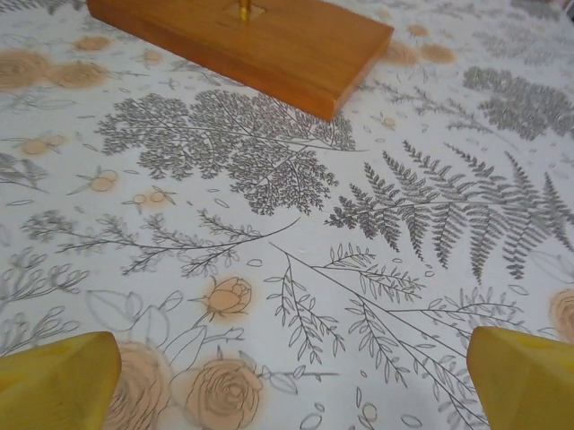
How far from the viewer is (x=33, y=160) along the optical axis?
0.19 m

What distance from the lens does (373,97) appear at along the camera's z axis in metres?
0.26

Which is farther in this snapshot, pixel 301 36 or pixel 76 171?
pixel 301 36

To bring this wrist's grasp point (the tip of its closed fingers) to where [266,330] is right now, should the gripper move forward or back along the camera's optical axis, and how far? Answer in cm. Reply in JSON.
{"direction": "forward", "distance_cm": 5.6}

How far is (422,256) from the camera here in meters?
0.18

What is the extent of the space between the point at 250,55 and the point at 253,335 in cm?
18.5

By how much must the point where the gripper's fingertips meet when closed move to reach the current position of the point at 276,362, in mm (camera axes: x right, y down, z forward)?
(-6, 24, 49)

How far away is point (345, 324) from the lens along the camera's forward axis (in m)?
0.15

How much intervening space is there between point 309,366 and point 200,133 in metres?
0.14

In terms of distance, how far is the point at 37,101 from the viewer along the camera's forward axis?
0.21m

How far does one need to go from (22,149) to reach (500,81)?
0.35 metres

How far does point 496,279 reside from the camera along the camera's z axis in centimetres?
17.7

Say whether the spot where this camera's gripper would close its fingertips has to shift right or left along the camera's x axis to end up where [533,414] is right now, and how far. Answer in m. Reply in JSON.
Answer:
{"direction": "right", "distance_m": 0.049}

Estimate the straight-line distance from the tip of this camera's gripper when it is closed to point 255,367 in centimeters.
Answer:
5.5

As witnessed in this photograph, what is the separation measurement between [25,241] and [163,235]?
61 mm

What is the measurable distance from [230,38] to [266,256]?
169 millimetres

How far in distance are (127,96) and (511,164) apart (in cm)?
25.6

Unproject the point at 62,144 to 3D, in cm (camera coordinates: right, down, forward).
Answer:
(-12.7, -3.9, 19.4)

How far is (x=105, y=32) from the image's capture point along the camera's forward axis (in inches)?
10.32

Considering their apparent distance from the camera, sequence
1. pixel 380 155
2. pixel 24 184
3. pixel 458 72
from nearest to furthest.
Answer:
pixel 24 184
pixel 380 155
pixel 458 72

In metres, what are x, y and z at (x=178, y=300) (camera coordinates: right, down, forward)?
(-0.048, 0.037, 0.152)

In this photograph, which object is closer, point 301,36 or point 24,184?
point 24,184

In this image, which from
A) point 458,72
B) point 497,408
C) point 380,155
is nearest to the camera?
point 497,408

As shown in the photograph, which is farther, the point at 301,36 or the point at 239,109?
the point at 301,36

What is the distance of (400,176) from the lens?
211 millimetres

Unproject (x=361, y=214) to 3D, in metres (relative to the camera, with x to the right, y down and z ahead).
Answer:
(0.039, 0.000, 0.191)

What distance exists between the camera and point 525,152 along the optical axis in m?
0.24
